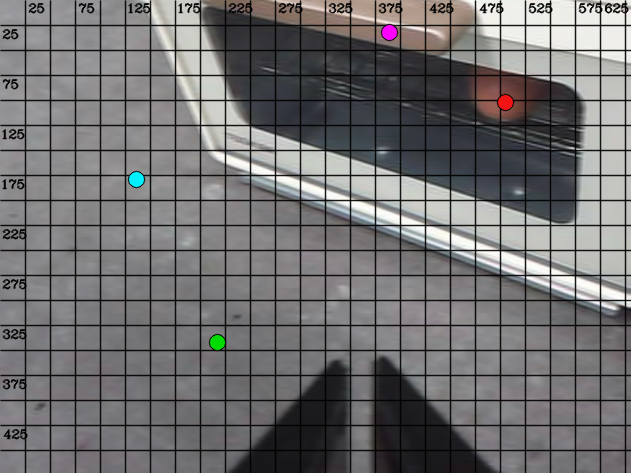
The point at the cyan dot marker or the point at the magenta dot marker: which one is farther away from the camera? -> point at the cyan dot marker
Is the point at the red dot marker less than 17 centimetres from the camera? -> no
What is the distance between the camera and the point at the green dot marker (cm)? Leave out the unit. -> 43.4
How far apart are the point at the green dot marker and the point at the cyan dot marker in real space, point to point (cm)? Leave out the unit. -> 17.9
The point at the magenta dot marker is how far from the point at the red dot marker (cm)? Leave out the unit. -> 7.3
